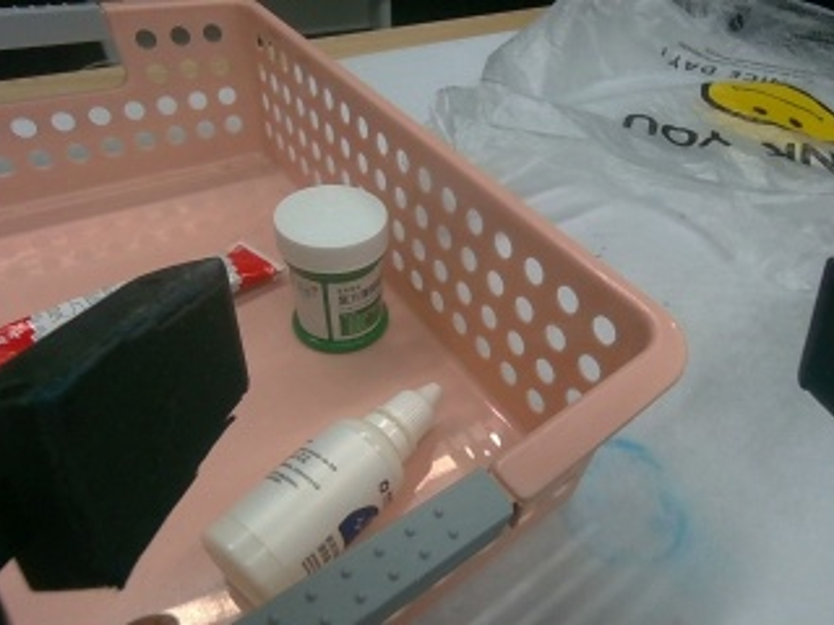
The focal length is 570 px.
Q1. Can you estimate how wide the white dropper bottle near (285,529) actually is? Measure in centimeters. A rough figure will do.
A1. 3 cm

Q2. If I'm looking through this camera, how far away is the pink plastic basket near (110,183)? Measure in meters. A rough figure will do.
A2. 0.29 m

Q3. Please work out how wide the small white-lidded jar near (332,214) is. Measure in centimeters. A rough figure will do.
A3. 3 cm

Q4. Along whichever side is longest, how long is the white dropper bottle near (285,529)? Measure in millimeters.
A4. 82 mm

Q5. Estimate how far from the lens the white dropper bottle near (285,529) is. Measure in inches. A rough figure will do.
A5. 6 in

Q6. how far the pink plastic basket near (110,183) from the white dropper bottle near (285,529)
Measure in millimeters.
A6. 234 mm

